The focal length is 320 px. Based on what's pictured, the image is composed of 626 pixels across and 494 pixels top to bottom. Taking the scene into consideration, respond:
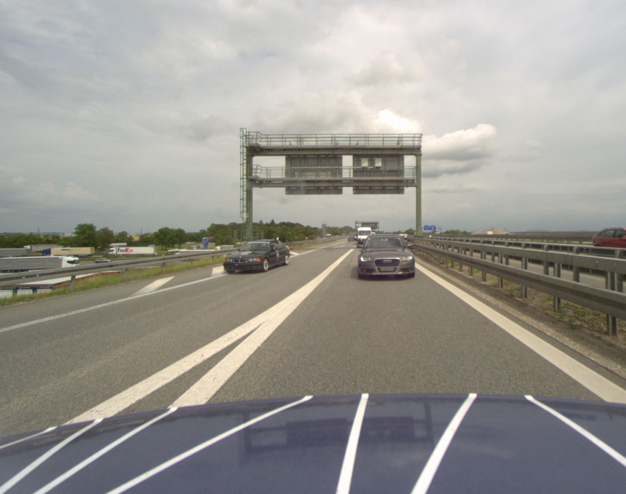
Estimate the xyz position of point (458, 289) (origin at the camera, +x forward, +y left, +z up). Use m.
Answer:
(8.20, -4.00, -1.17)

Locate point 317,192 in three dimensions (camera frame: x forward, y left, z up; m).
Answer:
(29.82, -0.58, 5.06)

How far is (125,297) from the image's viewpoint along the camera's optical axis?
10378 mm

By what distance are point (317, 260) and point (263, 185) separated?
12.8 meters

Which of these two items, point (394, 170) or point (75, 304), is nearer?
point (75, 304)

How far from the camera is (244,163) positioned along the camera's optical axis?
29.2 metres

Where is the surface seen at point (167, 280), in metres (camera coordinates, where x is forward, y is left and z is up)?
(14.03, 5.66, -1.29)

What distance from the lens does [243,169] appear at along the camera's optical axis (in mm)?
28550

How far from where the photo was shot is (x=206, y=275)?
1475 centimetres

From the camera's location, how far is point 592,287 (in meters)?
7.83

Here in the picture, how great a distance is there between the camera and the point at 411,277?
426 inches

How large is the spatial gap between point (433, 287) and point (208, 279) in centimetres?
884

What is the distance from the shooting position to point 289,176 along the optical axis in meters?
29.9

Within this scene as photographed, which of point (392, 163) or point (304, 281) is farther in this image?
point (392, 163)

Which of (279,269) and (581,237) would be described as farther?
(581,237)

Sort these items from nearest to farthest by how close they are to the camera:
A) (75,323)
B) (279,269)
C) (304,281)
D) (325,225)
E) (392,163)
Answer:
(75,323) → (304,281) → (279,269) → (392,163) → (325,225)

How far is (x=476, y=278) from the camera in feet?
33.8

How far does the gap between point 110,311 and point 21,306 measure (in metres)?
3.79

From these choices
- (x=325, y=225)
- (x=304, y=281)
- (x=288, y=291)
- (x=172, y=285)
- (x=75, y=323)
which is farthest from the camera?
(x=325, y=225)

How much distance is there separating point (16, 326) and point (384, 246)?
10.5 metres

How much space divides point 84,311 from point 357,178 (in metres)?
22.6

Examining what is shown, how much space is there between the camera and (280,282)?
445 inches

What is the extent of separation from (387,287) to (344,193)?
21.2 meters
